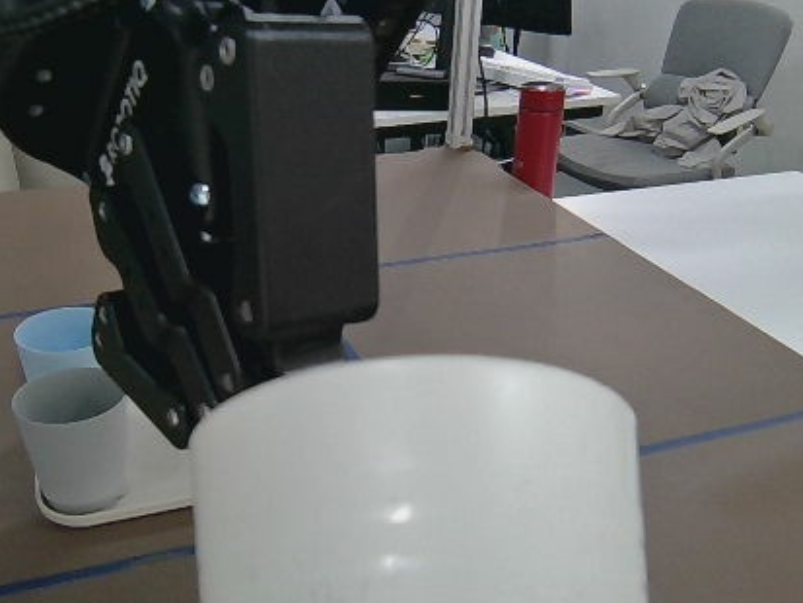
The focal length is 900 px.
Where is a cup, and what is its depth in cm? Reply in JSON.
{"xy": [422, 539], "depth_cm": 14.7}
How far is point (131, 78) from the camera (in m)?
0.227
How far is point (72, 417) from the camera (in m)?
0.653
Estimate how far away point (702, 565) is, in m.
0.594
